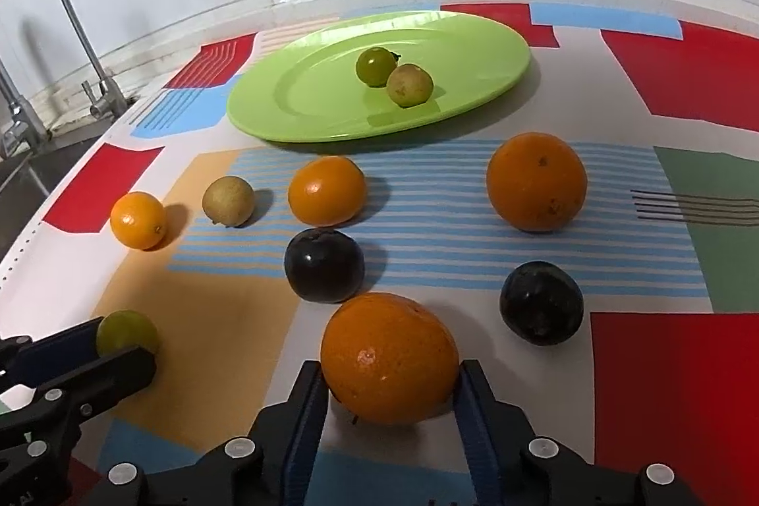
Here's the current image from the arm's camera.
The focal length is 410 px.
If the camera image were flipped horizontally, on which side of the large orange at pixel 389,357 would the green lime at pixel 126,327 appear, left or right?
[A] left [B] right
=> [B] right
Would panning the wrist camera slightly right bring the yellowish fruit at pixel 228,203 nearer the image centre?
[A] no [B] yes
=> [A] no
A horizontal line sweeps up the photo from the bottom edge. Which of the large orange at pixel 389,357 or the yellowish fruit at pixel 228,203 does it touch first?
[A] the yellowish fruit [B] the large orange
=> [B] the large orange
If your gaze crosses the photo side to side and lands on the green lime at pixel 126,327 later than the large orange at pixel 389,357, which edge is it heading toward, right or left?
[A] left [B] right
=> [A] left
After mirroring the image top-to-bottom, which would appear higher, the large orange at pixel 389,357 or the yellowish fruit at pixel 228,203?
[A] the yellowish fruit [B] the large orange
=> [B] the large orange
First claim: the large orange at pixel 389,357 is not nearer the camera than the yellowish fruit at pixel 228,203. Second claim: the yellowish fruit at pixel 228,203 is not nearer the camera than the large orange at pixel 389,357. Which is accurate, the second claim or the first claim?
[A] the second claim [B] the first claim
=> [A] the second claim
